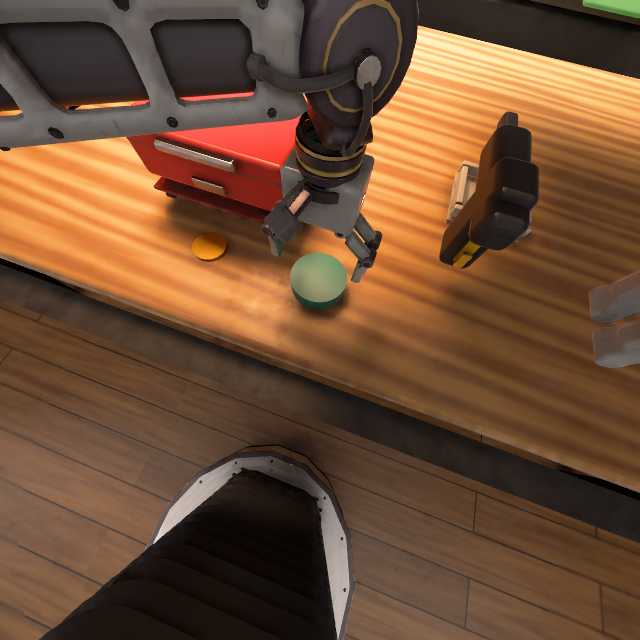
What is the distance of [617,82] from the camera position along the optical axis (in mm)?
779

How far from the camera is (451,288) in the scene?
460 millimetres

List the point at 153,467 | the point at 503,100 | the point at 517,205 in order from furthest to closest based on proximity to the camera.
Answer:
the point at 153,467 → the point at 503,100 → the point at 517,205

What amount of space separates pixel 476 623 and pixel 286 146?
4.997 ft

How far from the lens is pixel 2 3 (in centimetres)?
9.4

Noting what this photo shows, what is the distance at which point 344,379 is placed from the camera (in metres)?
0.392

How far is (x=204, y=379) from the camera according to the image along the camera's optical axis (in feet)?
3.585

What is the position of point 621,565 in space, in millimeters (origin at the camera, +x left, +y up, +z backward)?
(-1155, -941, -924)

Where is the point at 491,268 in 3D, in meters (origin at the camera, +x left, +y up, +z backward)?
(-0.343, 0.103, -0.482)

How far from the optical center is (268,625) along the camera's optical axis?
258 mm

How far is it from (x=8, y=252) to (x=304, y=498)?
0.851 meters

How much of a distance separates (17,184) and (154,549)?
72.9 cm

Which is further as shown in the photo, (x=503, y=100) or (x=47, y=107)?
(x=503, y=100)

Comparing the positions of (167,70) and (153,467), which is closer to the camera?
(167,70)

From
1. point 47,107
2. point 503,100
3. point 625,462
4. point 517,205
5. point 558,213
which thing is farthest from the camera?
point 503,100

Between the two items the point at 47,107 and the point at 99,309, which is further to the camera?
the point at 99,309

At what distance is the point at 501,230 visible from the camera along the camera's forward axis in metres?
0.272

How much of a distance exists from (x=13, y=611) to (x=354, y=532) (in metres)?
1.156

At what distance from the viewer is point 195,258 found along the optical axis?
0.454 metres

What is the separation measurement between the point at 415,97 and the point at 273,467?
1.178m

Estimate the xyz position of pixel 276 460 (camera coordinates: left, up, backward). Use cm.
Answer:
(13.8, -44.7, -76.8)

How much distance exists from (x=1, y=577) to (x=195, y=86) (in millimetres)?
1586

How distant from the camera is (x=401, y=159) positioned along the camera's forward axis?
1.925 feet
